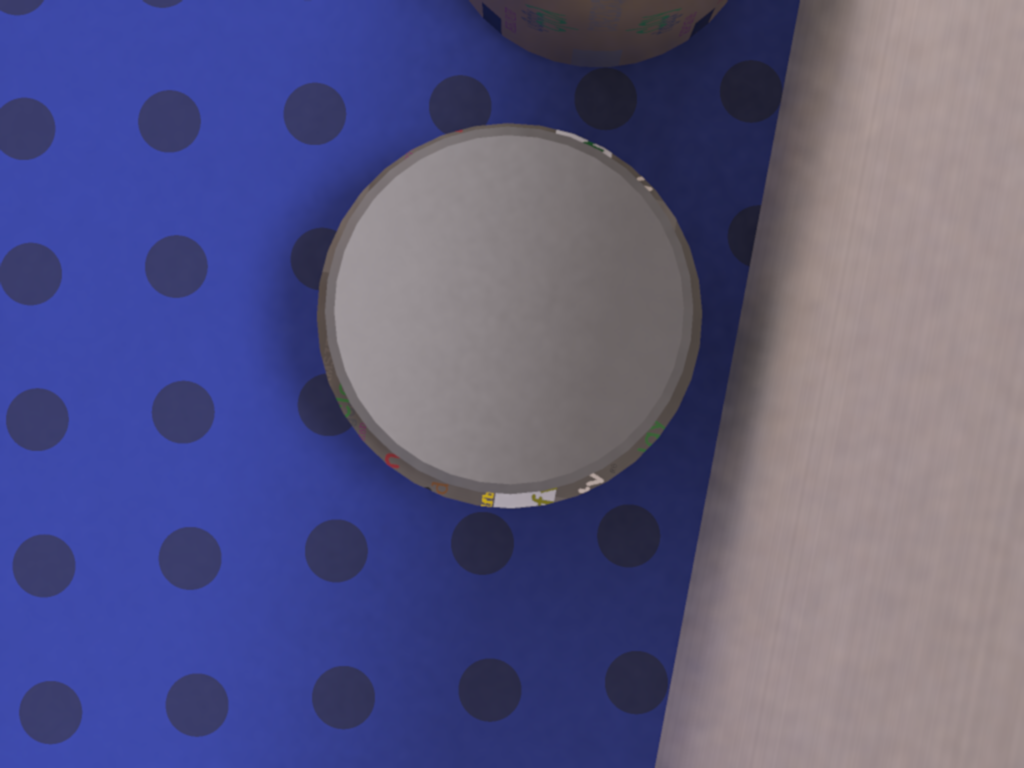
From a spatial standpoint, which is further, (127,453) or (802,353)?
(127,453)

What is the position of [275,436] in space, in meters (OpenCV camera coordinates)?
(-0.056, 0.012, 0.558)

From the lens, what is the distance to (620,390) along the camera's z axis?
0.46m

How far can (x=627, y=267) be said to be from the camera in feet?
1.52

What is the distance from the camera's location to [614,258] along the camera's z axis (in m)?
0.46

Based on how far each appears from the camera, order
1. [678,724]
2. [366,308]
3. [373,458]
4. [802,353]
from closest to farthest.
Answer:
[802,353], [366,308], [678,724], [373,458]

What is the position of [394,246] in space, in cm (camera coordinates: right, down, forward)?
(-2.3, -2.7, 46.3)

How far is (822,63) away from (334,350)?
0.12 metres

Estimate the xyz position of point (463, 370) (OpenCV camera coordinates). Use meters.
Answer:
(-0.010, -0.003, 0.463)

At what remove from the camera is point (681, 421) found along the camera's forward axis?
558 mm

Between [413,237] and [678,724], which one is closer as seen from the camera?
[413,237]

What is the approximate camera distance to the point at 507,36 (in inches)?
21.72

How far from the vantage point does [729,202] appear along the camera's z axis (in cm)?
56.0

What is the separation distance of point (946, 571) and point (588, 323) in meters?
0.22

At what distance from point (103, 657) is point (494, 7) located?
7.03 inches

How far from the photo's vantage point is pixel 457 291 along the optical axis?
46.3 centimetres

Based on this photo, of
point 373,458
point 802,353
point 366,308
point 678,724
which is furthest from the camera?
point 373,458

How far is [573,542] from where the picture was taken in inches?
21.95

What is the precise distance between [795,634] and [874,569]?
0.06 metres

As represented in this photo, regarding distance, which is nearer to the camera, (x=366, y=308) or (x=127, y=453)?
(x=366, y=308)

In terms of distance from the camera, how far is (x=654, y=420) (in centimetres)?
46.4

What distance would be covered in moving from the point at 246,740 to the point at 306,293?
4.21 inches

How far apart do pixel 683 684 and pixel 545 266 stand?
0.369ft
